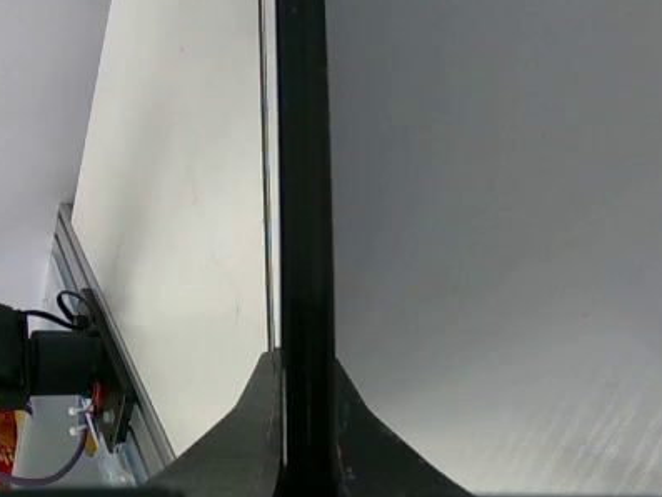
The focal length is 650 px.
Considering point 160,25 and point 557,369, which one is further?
point 160,25

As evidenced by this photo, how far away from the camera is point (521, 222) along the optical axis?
0.230 meters

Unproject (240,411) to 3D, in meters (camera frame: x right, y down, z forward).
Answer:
(-0.015, 0.027, 0.106)

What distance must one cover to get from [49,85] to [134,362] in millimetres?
403

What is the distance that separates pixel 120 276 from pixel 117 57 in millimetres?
238

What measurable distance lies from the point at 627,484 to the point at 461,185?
0.121 metres

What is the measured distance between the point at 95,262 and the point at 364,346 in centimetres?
48.8

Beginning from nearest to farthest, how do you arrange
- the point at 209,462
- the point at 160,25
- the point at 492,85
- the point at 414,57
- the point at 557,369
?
the point at 209,462 < the point at 557,369 < the point at 492,85 < the point at 414,57 < the point at 160,25

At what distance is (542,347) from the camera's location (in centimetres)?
21.7

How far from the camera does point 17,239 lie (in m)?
0.843

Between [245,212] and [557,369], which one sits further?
[245,212]

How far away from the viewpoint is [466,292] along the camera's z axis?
0.248 metres

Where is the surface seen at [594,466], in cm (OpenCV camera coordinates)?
(8.1, 6.7, 19.7)

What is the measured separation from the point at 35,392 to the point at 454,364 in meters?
0.457

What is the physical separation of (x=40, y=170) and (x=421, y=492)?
2.775 feet

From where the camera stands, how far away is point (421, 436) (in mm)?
260

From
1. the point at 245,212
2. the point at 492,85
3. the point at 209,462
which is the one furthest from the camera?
the point at 245,212

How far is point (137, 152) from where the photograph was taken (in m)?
0.603

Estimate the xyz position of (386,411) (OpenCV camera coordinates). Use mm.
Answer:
(24, 71, 280)

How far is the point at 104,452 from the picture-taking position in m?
0.599

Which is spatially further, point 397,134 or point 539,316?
point 397,134

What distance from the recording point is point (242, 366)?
39.3 cm

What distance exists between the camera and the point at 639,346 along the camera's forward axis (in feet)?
0.623
